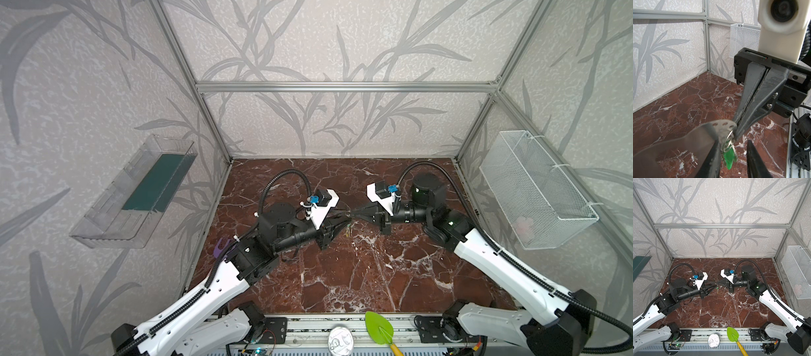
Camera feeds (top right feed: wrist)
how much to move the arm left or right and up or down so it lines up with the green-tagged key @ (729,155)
0.003 m to the left, 0.016 m down
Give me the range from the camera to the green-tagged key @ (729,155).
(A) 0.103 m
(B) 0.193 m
(A)
